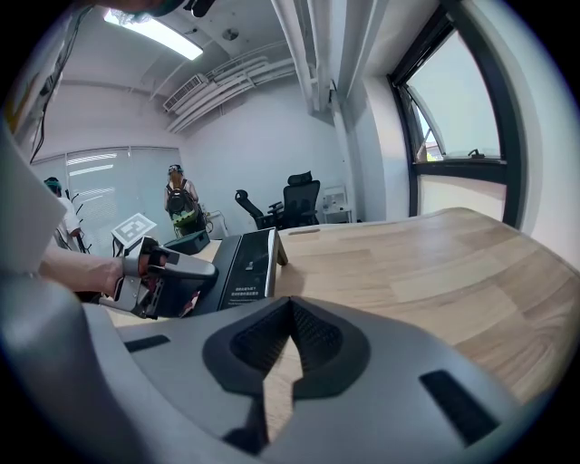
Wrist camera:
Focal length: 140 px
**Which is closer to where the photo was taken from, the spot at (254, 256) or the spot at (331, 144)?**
spot at (254, 256)

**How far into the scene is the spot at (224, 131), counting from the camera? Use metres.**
2.10

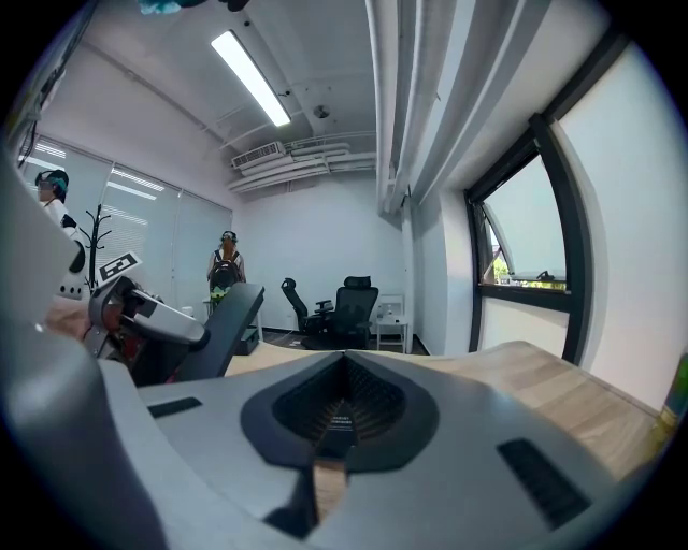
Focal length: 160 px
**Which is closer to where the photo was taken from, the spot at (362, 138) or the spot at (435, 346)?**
spot at (435, 346)

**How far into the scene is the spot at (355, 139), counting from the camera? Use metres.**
2.08

